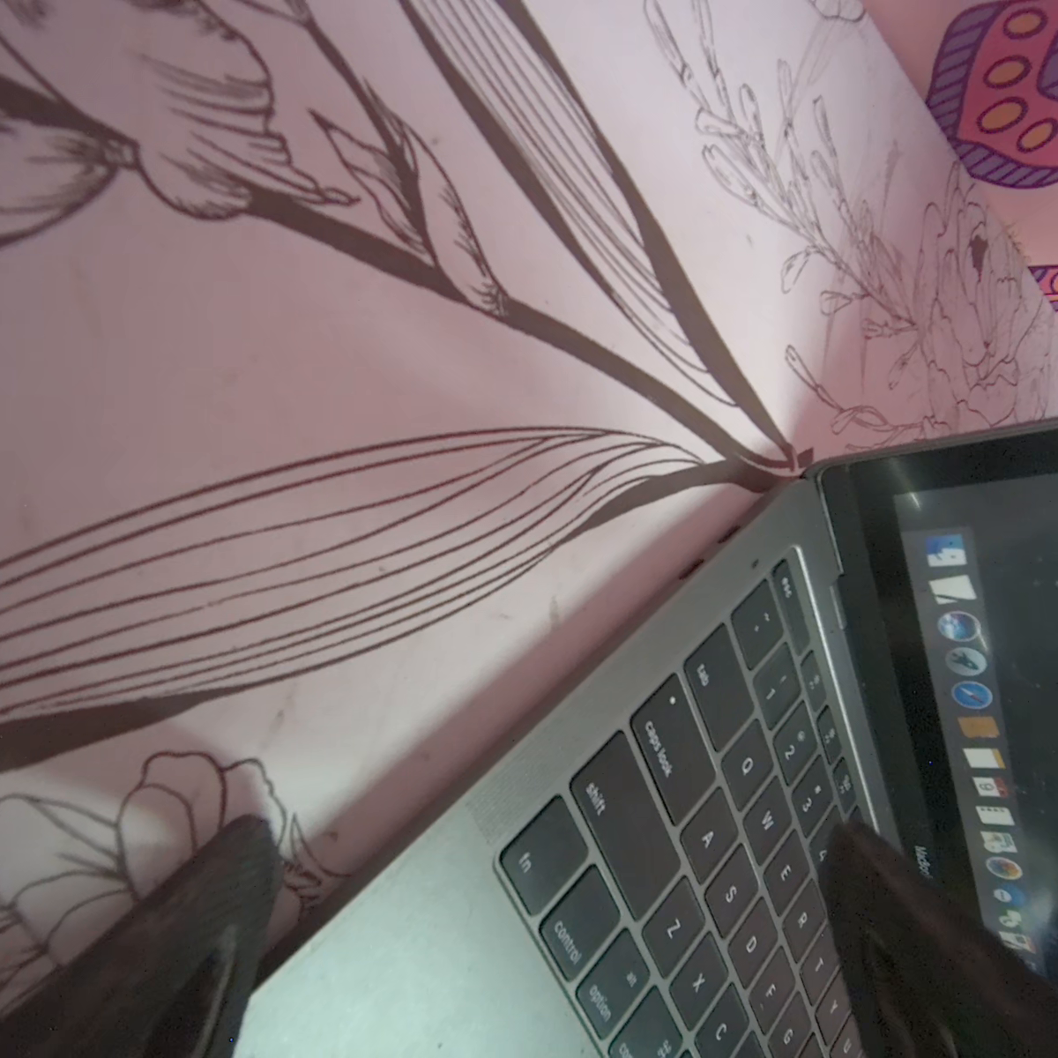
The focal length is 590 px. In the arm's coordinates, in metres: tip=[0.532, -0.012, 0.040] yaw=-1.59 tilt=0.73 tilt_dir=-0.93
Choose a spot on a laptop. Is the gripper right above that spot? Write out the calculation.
Laptop: at (1047, 648)
Going straight down, the gripper lands at: (493, 803)
Offset right in the image ≈ 0.137 m
Offset up in the image ≈ 0.017 m
Image right, in the arm's axes = (cos(yaw), sin(yaw)) = (cos(-1.59), sin(-1.59)) = (-0.019, -1.000)
Image up, in the arm's axes = (-sin(yaw), cos(yaw)) = (1.000, -0.019)
Move = offset right * image right + offset up * image up = 0.137 * (-0.019, -1.000) + 0.017 * (1.000, -0.019) = (0.014, -0.137) m
Goal = tip + move = (0.532, -0.012) + (0.014, -0.137) = (0.546, -0.149) m
Length of the move = sqrt(0.014^2 + (-0.137)^2) = 0.138 m
Lined up (within 0.02 m)? 0.138 >= 0.02, so no
